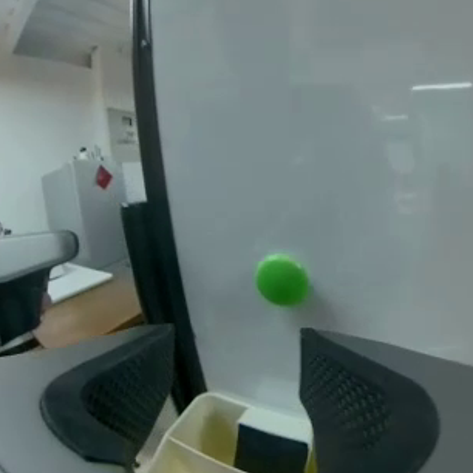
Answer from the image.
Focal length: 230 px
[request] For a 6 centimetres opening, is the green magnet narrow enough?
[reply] Yes.
